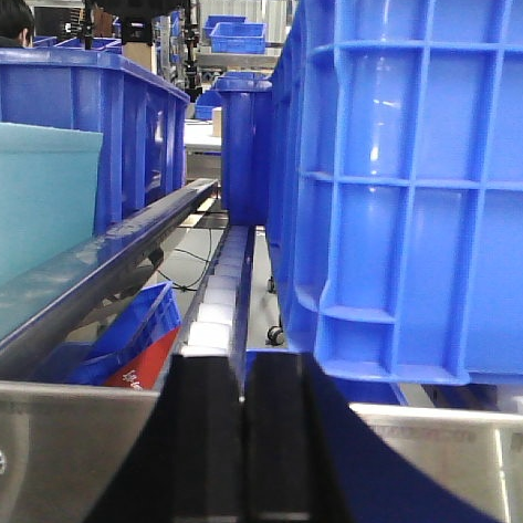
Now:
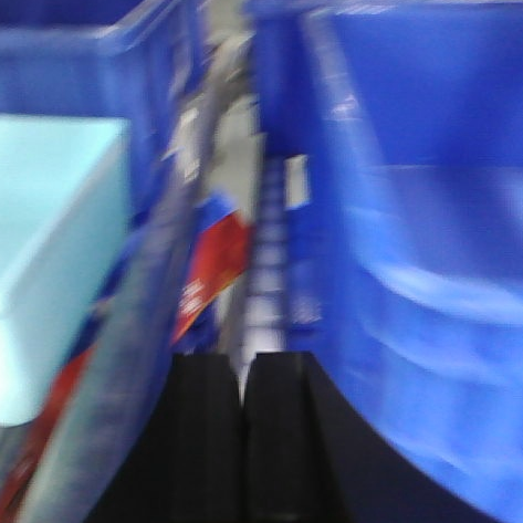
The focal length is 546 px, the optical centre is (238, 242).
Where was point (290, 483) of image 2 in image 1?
on the gripper
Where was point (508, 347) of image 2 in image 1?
[413, 67]
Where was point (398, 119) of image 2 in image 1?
hidden
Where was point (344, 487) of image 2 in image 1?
on the gripper
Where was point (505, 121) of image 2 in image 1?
hidden
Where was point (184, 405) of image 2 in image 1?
on the gripper
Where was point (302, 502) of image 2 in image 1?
on the gripper
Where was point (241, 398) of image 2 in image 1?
on the gripper
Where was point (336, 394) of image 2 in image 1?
on the gripper
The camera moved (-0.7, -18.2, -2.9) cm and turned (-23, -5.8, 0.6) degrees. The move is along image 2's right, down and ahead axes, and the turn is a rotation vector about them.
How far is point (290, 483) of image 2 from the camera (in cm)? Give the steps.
Match in image 1: it moves with the camera, so can't triangulate
Estimated depth ≈ 8.0 cm
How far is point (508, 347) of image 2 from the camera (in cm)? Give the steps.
Match in image 1: (413, 67)
Lens distortion: small
With the camera's turn undone = (413, 67) rotated by (23, 5.8, -0.6) degrees = (530, -249)
Parallax in y = -249 − 347 = -596 px
Pixels from centre = -249 − 242 = -491 px
Depth = (focal length × move down − pixels from centre × move ahead) ÷ parallax = (546 × (-18.2) − (-491) × (-2.9)) ÷ (-596) = (-9937.2 − 1423.9) ÷ (-596) = -11361.1 ÷ (-596) = 19.1 cm
